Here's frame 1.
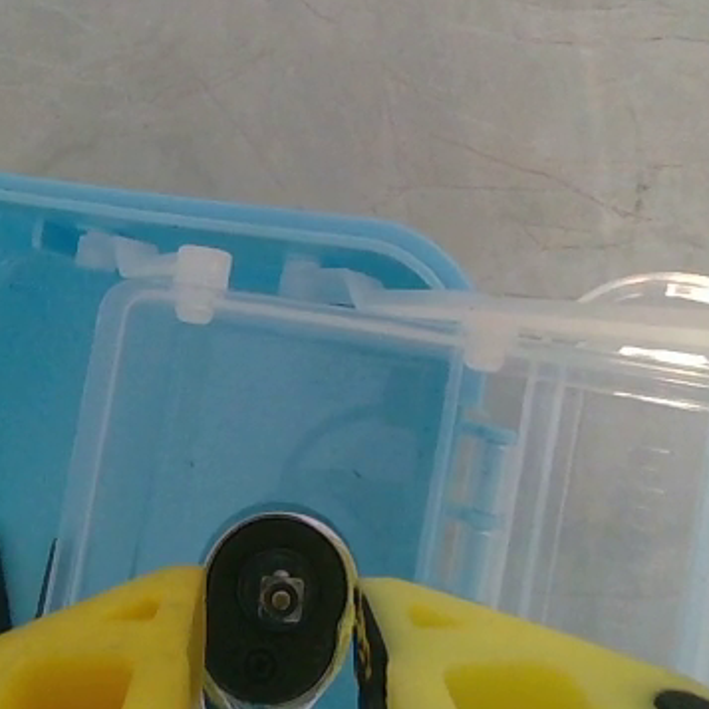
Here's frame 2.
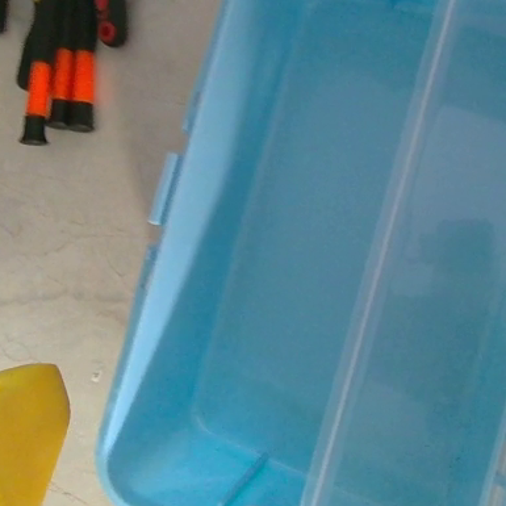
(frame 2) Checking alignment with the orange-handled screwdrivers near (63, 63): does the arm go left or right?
left
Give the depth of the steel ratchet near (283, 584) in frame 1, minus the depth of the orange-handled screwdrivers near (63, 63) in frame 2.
-21.1 cm
